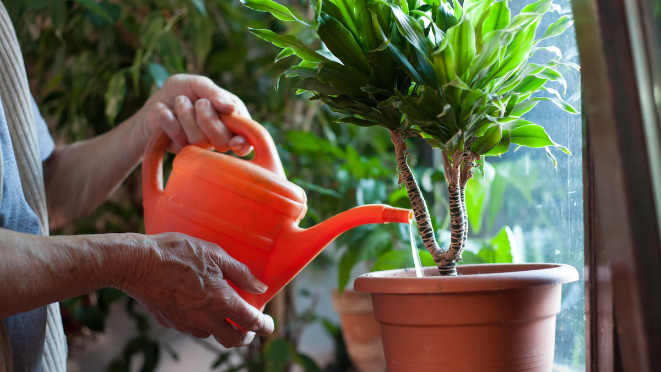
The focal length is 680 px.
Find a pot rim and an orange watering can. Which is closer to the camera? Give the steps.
Pot rim: at (469, 277), depth: about 67.7 cm
Orange watering can: at (245, 206), depth: about 77.2 cm
Compare the depths: 67.7 < 77.2
Closer: pot rim
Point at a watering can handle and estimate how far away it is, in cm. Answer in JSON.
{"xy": [234, 127], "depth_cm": 91.3}
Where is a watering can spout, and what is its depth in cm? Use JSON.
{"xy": [325, 234], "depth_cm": 77.9}
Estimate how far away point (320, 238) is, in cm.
77.9
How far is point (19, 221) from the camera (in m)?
0.831
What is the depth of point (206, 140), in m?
0.934
